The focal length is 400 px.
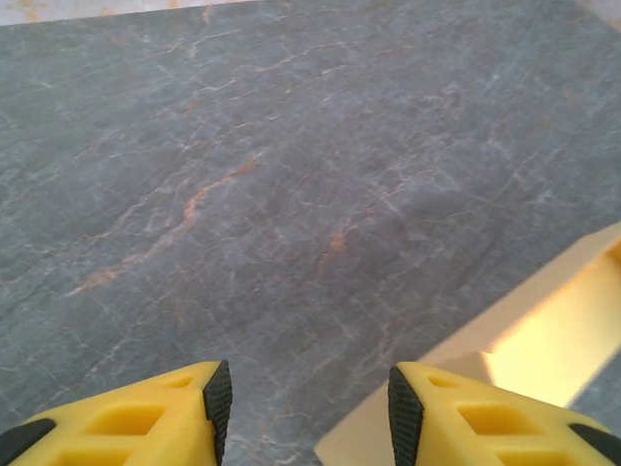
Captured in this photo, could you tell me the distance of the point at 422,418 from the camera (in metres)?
0.072

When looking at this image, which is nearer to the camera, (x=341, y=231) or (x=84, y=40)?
(x=341, y=231)

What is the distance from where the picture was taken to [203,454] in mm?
76

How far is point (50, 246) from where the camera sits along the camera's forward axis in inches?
10.40

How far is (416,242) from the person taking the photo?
1.022 feet

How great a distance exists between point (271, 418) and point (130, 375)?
0.284 feet

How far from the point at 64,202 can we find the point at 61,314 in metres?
0.088

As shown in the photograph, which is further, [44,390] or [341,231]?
[341,231]

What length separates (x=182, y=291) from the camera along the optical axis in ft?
0.856

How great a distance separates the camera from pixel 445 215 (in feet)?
1.085

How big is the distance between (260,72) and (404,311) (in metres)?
0.276

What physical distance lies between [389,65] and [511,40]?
198 millimetres

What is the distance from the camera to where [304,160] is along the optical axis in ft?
1.120

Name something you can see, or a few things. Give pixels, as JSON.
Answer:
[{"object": "box", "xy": [550, 334]}]

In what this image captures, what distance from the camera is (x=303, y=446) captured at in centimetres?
22.2

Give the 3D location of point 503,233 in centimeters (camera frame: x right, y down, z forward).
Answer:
(16.1, 0.0, 33.0)

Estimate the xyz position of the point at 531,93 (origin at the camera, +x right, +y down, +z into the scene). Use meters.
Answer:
(0.253, -0.159, 0.452)
